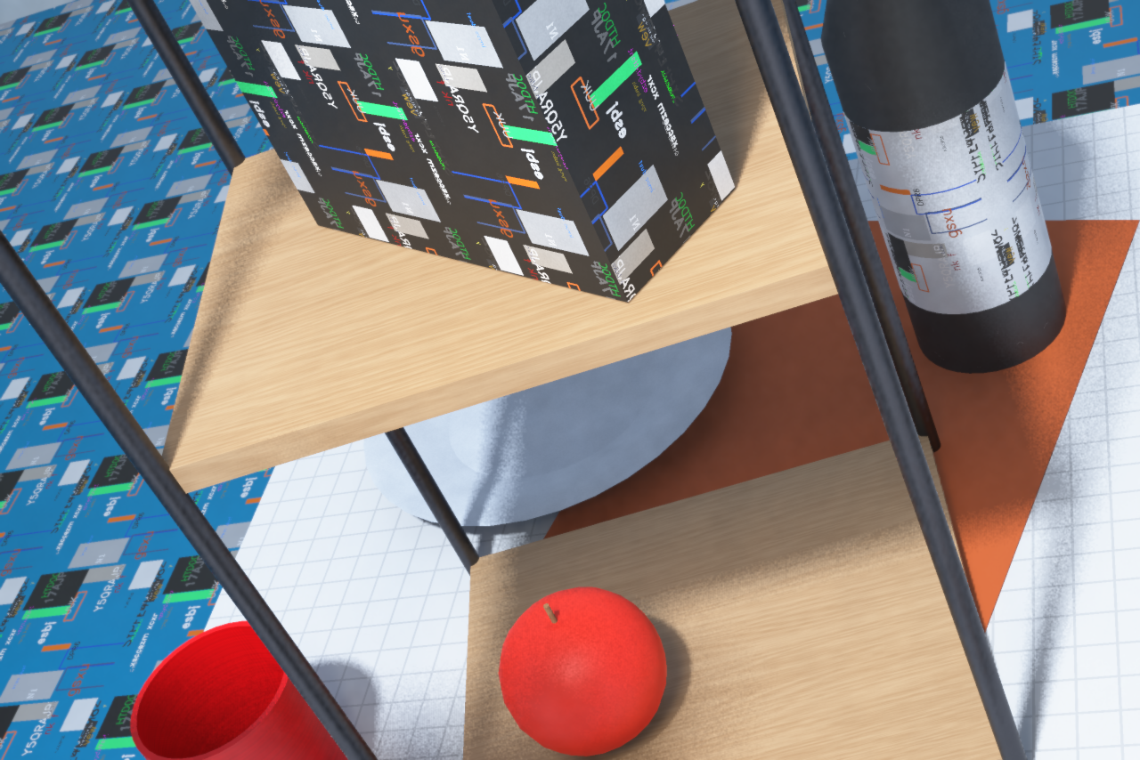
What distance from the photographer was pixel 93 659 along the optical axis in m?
2.07

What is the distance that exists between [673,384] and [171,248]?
1.97 m

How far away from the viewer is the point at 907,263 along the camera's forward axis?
33.09 inches

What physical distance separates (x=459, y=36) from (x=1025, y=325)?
1.412 feet

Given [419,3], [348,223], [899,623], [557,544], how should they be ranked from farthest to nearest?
[557,544]
[899,623]
[348,223]
[419,3]

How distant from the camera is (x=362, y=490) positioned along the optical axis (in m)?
0.98

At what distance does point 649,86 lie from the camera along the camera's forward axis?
1.772 feet

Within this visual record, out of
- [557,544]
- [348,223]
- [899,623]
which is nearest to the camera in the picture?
[348,223]

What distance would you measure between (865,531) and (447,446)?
0.888 feet

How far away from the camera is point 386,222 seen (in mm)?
626

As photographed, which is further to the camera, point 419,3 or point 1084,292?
point 1084,292

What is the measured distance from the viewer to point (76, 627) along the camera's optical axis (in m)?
2.13

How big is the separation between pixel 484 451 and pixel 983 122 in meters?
0.33

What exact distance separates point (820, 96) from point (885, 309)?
11.6cm

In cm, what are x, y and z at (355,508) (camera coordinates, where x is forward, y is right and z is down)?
(97.2, -12.0, 7.2)

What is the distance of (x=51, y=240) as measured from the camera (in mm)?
2950

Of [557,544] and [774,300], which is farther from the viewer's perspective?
[557,544]

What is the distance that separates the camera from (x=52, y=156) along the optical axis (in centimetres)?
321.1

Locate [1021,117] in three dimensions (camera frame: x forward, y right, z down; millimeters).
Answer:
(2194, 570, -331)

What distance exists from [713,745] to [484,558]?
18.8 cm

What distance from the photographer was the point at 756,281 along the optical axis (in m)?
0.54

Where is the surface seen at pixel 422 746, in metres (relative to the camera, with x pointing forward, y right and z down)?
(0.819, -0.070, 0.173)

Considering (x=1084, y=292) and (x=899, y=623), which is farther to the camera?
(x=1084, y=292)
